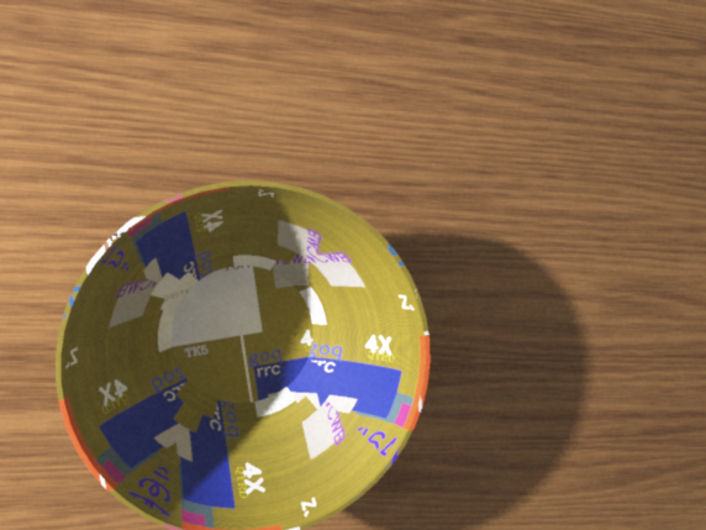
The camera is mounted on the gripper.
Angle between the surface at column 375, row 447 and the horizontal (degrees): 65
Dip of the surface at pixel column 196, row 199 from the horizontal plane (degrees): 69
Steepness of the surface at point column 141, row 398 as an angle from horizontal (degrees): 53
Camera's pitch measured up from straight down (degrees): 16
